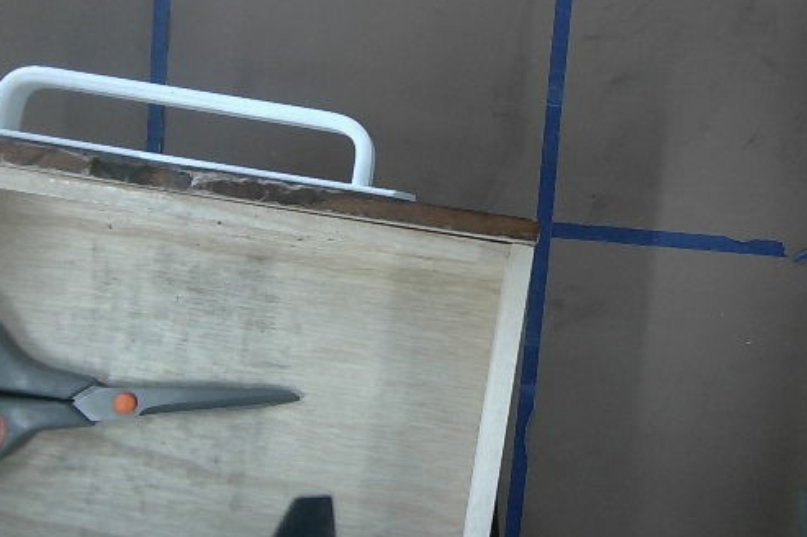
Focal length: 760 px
The gripper is lined up with the handle at (27, 81) once it moves 0.219m to the left and 0.107m up.
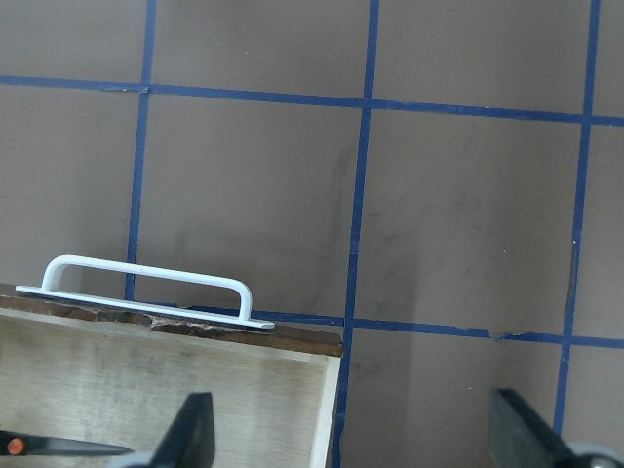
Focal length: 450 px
The gripper is lined up with the scissors at (16, 444) once it moves 0.208m to the left and 0.091m down.
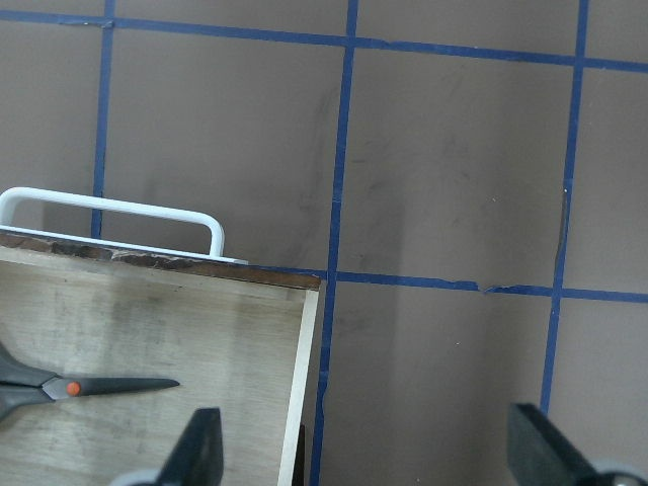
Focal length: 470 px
The gripper is lined up with the handle at (12, 196) once it moves 0.242m to the left and 0.075m up.
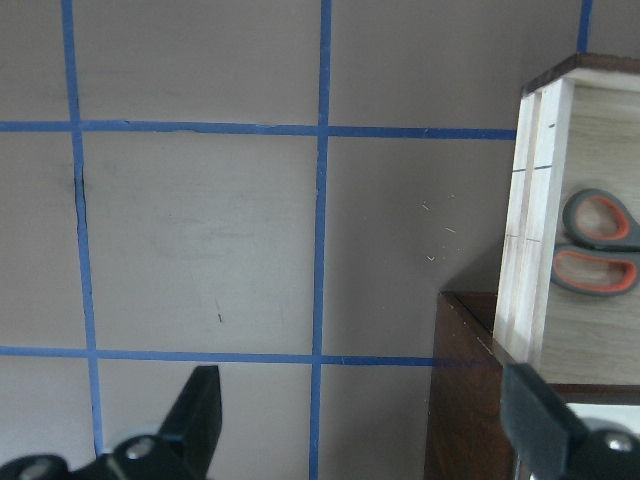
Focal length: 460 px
The gripper is lined up with the scissors once it moves 0.212m to the right and 0.016m up.
